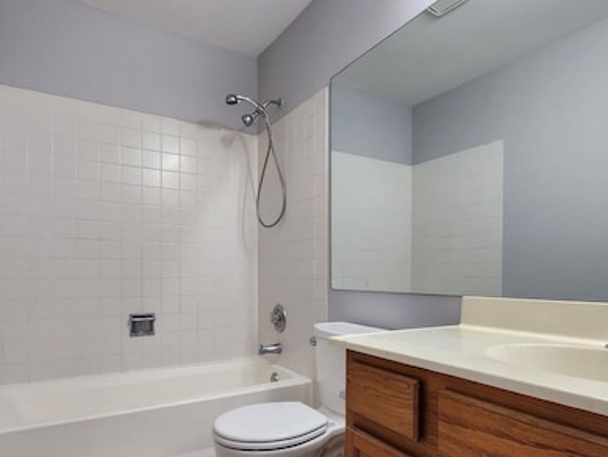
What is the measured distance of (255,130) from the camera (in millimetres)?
2776

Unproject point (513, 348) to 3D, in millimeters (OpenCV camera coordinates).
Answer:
(506, 291, 932)

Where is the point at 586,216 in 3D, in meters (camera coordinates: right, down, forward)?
(0.78, -0.03, 1.10)

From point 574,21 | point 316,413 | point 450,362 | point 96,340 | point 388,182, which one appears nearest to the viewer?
point 450,362

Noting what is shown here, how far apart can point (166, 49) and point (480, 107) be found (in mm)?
1884

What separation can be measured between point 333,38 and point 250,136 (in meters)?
0.88

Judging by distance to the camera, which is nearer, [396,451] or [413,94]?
[396,451]

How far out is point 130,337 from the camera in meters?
2.29

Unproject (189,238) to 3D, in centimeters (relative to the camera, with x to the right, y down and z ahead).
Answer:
(-68, 8, 252)

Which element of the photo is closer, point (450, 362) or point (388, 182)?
point (450, 362)

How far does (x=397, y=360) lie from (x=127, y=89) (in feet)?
7.35

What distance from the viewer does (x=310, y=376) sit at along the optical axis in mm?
2090

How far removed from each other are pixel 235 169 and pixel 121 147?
0.66m

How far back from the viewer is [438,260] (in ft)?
4.96

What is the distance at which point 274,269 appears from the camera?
249 cm

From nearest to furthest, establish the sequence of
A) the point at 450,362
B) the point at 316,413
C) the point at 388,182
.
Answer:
1. the point at 450,362
2. the point at 316,413
3. the point at 388,182

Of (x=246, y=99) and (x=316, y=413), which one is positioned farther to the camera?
(x=246, y=99)

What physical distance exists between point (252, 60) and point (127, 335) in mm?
1878

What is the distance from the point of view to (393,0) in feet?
5.81

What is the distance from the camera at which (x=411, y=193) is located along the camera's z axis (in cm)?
167

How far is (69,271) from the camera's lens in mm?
2204

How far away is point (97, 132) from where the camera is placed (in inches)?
92.5

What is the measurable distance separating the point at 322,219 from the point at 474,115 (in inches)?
34.4
